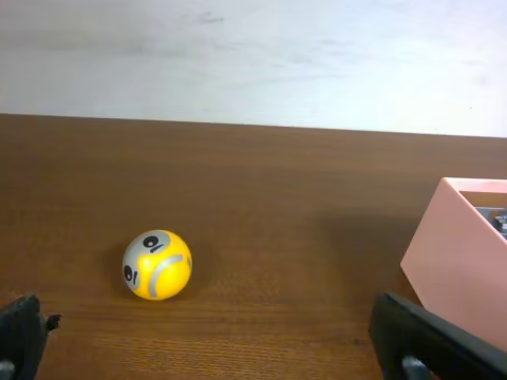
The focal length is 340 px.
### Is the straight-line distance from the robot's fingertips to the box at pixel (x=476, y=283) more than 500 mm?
Nope.

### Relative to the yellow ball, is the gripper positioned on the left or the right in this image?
Right.

